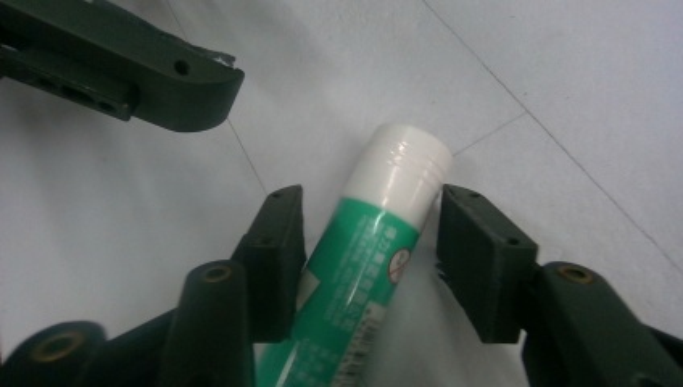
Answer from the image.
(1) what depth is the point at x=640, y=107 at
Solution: about 11.1 centimetres
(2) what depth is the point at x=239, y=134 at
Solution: about 13.1 centimetres
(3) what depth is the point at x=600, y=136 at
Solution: about 11.0 centimetres
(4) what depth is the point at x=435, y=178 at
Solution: about 8.5 centimetres
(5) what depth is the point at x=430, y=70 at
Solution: about 12.7 centimetres
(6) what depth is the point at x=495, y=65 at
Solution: about 12.4 centimetres
